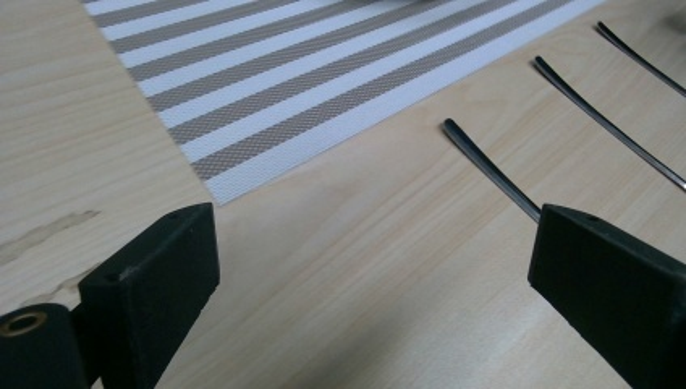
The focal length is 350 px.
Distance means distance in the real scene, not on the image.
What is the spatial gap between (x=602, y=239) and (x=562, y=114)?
177 millimetres

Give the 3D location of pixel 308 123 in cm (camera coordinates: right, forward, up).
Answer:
(-1.8, 18.0, 3.6)

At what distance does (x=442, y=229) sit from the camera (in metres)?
0.163

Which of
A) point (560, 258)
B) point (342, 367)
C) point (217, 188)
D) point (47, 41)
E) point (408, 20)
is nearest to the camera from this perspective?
point (560, 258)

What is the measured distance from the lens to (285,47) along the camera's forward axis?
8.07 inches

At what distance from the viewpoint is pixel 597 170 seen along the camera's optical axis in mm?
200

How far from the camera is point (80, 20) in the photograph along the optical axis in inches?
7.47

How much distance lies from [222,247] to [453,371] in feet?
0.336

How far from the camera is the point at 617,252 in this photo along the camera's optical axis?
0.229 feet

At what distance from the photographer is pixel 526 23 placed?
26.2 centimetres

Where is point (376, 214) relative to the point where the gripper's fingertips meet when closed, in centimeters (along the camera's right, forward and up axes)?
(0.5, 4.7, -0.2)

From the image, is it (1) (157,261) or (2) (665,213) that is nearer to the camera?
(1) (157,261)

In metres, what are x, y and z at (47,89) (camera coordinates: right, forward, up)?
(-0.140, 0.165, 0.050)

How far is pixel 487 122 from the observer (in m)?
0.203

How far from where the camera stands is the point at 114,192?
146mm

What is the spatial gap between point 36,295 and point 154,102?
95mm

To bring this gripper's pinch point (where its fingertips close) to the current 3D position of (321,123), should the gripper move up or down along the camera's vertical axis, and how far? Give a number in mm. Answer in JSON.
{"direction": "up", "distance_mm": 44}

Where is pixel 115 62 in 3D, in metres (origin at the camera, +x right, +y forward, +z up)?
(-0.117, 0.180, 0.068)

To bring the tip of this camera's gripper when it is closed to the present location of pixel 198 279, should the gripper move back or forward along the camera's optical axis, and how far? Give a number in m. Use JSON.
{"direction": "back", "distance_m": 0.032}

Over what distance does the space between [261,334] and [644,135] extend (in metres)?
0.257

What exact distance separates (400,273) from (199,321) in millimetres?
80

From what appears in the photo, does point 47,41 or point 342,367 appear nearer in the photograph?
point 342,367

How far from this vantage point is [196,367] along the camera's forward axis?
12.0 cm

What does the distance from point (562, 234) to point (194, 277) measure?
0.288 feet

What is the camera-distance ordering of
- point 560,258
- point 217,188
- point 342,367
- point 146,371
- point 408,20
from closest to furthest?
1. point 146,371
2. point 560,258
3. point 342,367
4. point 217,188
5. point 408,20

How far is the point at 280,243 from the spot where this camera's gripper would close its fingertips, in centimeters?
5.0

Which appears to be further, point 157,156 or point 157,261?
point 157,156
